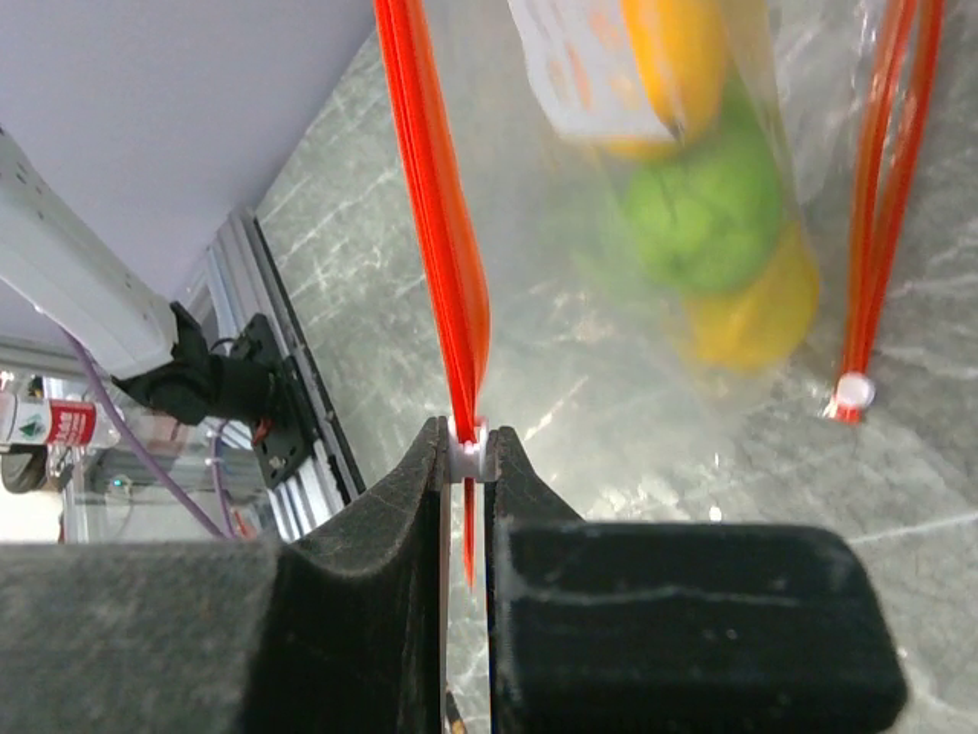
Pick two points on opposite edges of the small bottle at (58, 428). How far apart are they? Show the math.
True size ≈ 5.9 cm
Endpoints: (58, 444), (60, 401)
Size in pixels = √((60 − 58)² + (444 − 401)²) = 43 px
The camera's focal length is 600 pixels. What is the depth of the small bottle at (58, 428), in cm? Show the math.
Distance from the camera = focal length × true size / size in pixels = 600 × 5.9 / 43 = 82.3 cm
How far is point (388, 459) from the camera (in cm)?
49.6
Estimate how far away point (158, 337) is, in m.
0.47
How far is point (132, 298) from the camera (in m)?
0.45
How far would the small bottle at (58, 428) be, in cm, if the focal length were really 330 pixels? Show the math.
Distance from the camera = focal length × true size / size in pixels = 330 × 5.9 / 43 = 45.3 cm
